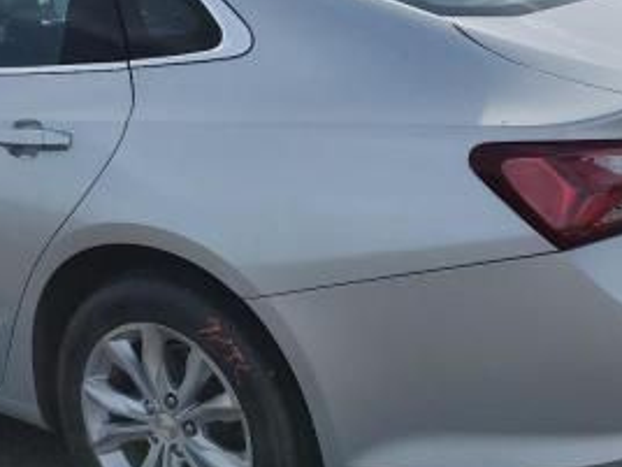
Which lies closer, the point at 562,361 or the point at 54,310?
the point at 562,361

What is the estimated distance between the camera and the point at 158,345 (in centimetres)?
324

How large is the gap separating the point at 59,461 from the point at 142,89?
1.38 meters

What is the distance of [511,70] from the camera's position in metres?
2.87

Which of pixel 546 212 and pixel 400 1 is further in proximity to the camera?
pixel 400 1

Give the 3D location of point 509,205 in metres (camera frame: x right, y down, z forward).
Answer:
(0.40, -0.05, 2.71)

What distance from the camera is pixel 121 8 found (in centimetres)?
336

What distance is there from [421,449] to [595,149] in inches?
29.3

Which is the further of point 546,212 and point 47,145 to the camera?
point 47,145

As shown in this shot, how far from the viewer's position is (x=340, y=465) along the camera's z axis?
3.00 m

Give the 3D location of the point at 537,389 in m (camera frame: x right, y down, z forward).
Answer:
(0.46, 0.32, 2.76)

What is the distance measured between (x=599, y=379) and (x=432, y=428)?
0.38m

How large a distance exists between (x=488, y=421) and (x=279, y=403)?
50 cm

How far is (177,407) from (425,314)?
31.2 inches

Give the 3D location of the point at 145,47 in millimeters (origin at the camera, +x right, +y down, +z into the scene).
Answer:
(-415, -464, 3286)

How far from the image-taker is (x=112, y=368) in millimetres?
3381

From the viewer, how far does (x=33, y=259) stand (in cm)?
336

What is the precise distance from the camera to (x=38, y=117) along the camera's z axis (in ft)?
11.0

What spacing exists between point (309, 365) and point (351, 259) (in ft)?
0.92

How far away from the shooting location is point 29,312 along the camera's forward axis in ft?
11.3

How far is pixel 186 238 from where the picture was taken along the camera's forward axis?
3.02 meters
